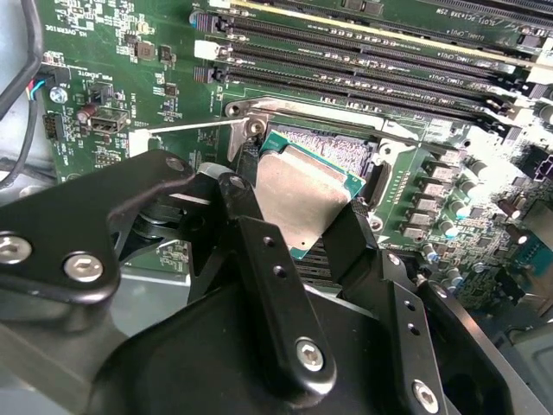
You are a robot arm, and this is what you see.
The spot at pixel (421,292) to the spot at pixel (38,226), how far? Measure in cm.
Answer: 11.1 cm.
Camera distance of the spot at pixel (281,137)? Measure in cm.
Answer: 14.1 cm.
How far into the scene is the spot at pixel (38,226), counting from the camera? Measure in cm.
Answer: 6.7 cm.
How far away does the spot at pixel (421,292) sit from the point where this was shot? Measure in cm.
Answer: 11.5 cm.
what depth is the spot at pixel (520,73) at
Measure in cm.
Answer: 15.8 cm.
Is the spot at pixel (538,118) less than 11 cm from the camera?
Answer: No.
please estimate depth for the spot at pixel (103,329)
Measure in cm.
Answer: 6.3 cm.
